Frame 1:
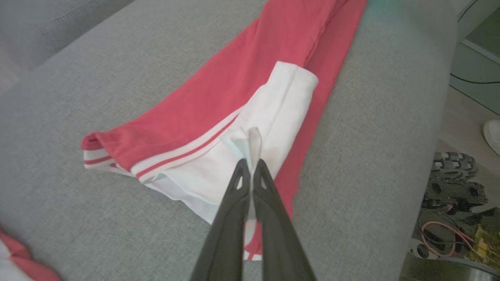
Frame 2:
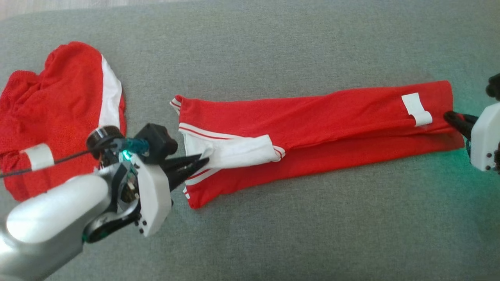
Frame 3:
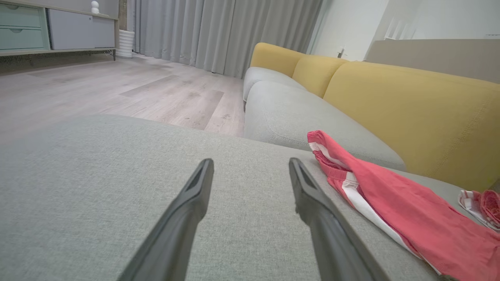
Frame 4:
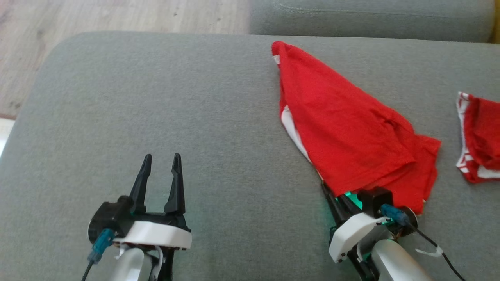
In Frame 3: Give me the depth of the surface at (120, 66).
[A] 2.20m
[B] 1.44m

[A] 2.20m

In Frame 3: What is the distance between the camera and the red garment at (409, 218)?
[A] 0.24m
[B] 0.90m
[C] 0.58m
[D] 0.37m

[A] 0.24m

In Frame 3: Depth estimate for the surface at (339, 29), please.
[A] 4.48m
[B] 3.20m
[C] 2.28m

[C] 2.28m

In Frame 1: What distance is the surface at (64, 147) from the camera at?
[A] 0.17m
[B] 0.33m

[A] 0.17m

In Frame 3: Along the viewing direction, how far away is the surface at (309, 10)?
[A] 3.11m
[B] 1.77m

[A] 3.11m

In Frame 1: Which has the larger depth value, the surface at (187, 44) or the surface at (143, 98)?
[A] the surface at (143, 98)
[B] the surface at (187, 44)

[B] the surface at (187, 44)

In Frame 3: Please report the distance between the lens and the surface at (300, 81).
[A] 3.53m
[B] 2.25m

[B] 2.25m

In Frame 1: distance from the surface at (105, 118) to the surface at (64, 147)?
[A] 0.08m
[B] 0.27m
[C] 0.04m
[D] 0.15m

[C] 0.04m

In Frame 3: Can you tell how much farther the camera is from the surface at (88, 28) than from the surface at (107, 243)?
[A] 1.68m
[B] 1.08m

[A] 1.68m

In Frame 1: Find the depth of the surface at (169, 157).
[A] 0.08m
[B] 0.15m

[B] 0.15m

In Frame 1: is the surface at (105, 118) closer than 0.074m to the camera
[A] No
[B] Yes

[A] No

